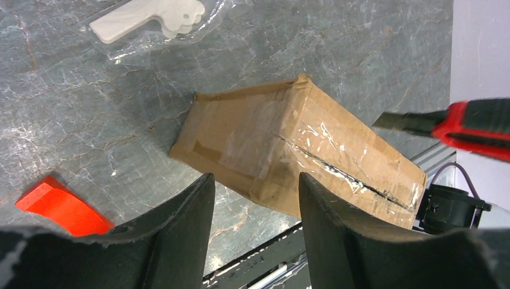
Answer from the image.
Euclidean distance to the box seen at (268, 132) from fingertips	2.8 cm
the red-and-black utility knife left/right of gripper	right
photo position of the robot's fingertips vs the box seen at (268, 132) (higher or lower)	lower
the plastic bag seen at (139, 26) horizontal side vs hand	left
